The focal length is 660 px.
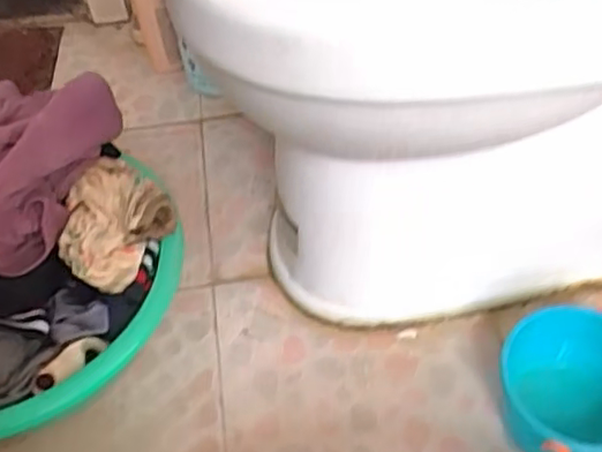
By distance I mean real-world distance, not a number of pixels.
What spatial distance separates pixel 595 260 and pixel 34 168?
57.7 cm

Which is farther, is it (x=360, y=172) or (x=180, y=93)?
(x=180, y=93)

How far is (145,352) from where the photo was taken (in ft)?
2.394

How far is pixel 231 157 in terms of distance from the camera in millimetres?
925

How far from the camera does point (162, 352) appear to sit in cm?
72.8

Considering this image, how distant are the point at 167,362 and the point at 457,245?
13.11 inches

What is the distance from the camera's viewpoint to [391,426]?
649 mm

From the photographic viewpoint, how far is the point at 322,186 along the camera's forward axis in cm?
65.3

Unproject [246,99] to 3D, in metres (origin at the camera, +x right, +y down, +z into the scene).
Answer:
(-0.041, -0.096, 0.504)

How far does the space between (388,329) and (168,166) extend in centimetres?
39.6

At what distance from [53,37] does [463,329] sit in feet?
2.664

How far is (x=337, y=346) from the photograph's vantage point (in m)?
0.714

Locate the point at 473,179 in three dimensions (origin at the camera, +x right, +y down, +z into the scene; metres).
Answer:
(0.165, -0.045, 0.623)

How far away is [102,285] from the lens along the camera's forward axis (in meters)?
0.628

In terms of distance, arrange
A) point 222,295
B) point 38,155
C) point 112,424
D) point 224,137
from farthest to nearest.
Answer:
point 224,137 > point 222,295 > point 112,424 > point 38,155

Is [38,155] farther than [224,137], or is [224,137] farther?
[224,137]

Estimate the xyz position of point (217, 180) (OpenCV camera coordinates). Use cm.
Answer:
(-11.4, -6.3, 91.5)

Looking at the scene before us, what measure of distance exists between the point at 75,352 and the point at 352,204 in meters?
0.293

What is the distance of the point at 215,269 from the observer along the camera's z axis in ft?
2.615

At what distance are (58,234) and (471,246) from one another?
405 millimetres

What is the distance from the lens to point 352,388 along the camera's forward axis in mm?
677

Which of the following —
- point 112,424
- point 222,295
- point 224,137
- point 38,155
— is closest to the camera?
point 38,155

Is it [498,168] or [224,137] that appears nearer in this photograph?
[498,168]
